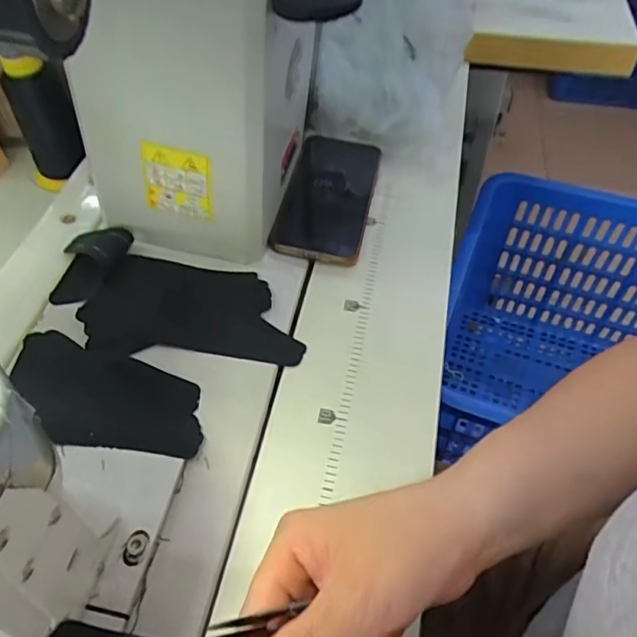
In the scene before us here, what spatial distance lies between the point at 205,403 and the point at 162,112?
0.632 ft

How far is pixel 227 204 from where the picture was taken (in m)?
0.406

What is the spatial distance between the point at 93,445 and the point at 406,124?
0.405 metres

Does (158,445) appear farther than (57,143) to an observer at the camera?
No

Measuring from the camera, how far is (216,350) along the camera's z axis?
15.65 inches

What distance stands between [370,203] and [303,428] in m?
0.227

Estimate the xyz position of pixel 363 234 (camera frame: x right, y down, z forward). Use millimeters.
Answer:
(39, -74, 487)

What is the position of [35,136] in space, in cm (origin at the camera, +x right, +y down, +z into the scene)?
(-25.4, -16.3, 49.6)

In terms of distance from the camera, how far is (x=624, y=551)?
0.662 ft

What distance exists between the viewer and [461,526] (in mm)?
226

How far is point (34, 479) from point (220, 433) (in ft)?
0.541

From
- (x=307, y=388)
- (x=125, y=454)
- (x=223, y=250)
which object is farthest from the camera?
(x=223, y=250)

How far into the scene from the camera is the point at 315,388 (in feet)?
1.288

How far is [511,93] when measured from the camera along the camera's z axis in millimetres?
1649

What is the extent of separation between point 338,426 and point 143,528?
0.136m

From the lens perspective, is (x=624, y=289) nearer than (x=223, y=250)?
No

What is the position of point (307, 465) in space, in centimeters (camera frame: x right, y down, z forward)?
(-0.7, 9.6, 36.1)

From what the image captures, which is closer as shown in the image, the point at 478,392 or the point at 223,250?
the point at 223,250

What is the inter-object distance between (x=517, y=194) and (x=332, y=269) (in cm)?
47.6

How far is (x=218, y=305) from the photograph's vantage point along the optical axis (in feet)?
1.369

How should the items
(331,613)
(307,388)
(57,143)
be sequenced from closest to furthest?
(331,613), (307,388), (57,143)

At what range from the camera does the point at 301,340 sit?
41.8cm

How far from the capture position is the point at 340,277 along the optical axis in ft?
1.489
